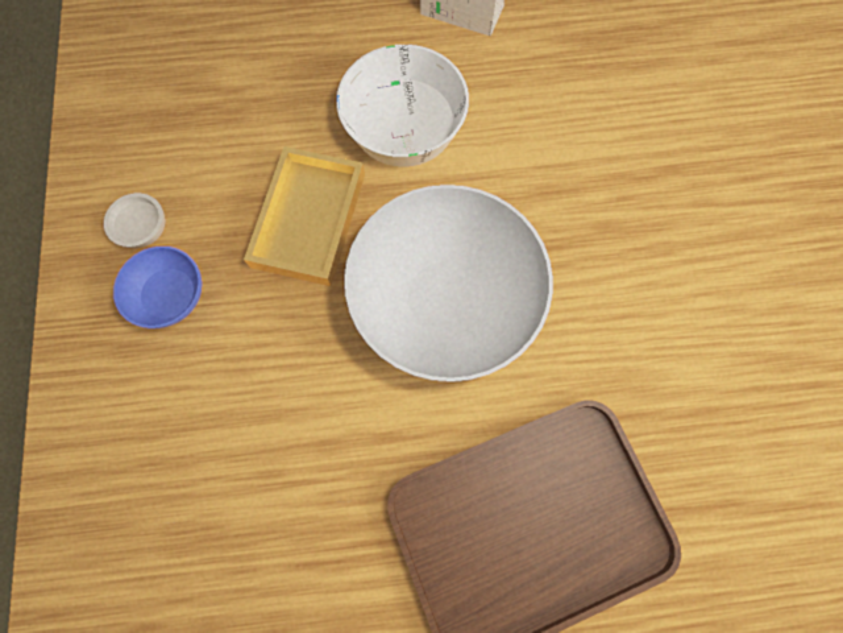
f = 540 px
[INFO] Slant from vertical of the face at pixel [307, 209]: 90°
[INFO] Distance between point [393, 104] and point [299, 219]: 18.0 cm
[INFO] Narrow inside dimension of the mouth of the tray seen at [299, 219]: 7.7 cm
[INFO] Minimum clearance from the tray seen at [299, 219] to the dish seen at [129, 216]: 10.5 cm
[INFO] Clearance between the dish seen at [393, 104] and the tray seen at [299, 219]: 1.4 cm
